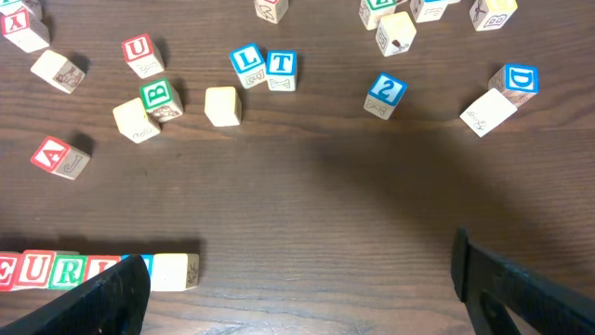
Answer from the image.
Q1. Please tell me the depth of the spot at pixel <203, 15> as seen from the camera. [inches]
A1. approximately 14.6 in

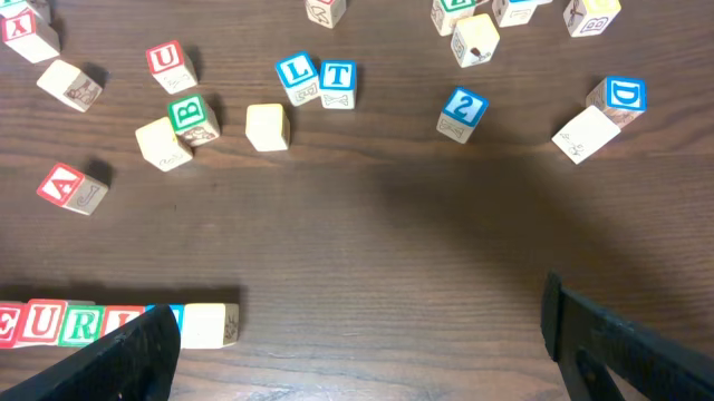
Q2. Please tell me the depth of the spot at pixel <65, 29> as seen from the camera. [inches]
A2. approximately 14.9 in

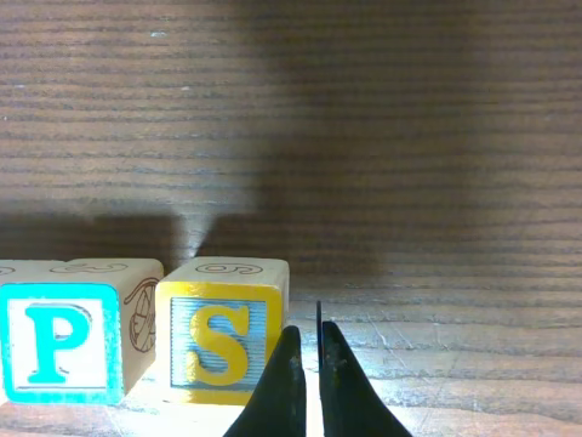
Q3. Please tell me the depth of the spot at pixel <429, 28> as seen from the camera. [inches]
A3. approximately 4.4 in

